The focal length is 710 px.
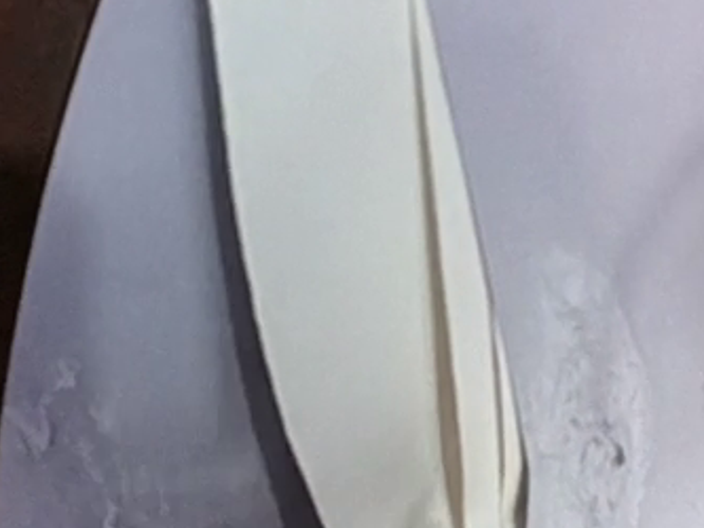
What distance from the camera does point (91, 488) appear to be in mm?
95

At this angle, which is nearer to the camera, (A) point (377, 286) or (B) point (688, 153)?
(A) point (377, 286)

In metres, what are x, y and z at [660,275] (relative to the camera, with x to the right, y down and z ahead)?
(0.060, 0.003, 0.131)

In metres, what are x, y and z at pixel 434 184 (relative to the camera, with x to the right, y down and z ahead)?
(0.013, -0.012, 0.108)

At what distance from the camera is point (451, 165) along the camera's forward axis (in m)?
0.110

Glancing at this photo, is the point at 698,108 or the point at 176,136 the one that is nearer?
the point at 176,136

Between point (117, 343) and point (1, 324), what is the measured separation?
1.7 centimetres

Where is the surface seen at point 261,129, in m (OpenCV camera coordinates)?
(-0.013, -0.019, 0.098)

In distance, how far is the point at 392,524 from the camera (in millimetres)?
107

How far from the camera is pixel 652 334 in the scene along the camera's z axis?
0.131 meters

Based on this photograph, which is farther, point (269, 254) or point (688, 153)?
point (688, 153)

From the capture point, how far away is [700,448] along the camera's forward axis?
14.0 centimetres

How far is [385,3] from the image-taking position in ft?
0.341

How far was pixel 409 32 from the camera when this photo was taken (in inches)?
4.17

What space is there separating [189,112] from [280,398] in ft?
0.139

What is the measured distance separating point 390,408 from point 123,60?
0.064 meters

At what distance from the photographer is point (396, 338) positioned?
0.106 metres

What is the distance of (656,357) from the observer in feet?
0.433

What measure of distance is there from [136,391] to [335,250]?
3.5 cm

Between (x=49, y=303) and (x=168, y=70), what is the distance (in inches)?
1.42

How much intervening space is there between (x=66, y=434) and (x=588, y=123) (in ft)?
0.330
